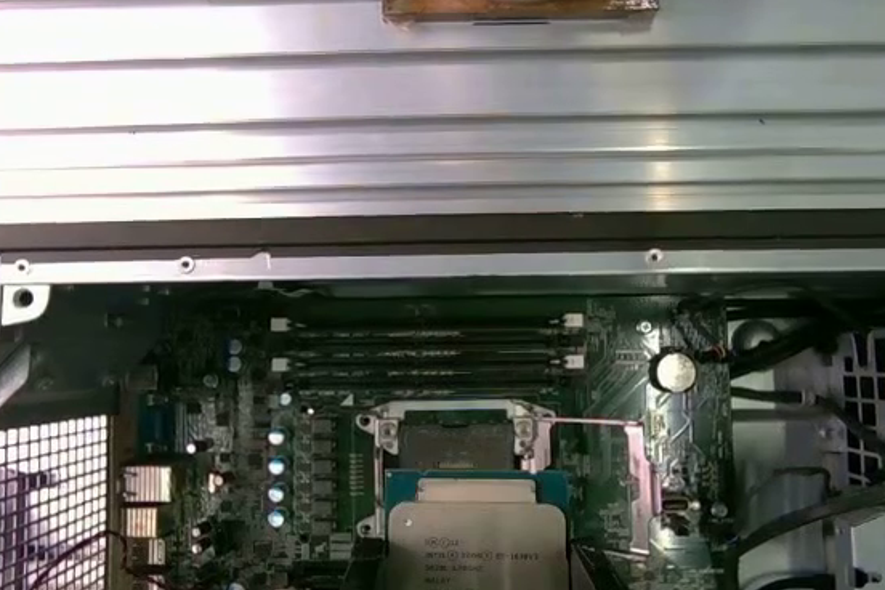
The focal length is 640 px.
Operator: I need the actual distance from the cpu at x=476, y=566 to the round coin battery at x=669, y=367, not the on-screen one. Give it in cm. Roughly is fine. Say it as you would aloud.
Robot: twenty-one centimetres
Operator: How far off is the cpu from whoever took this picture? Give it in cm. Roughly is fine. Say it as you would aloud.
Robot: fifteen centimetres
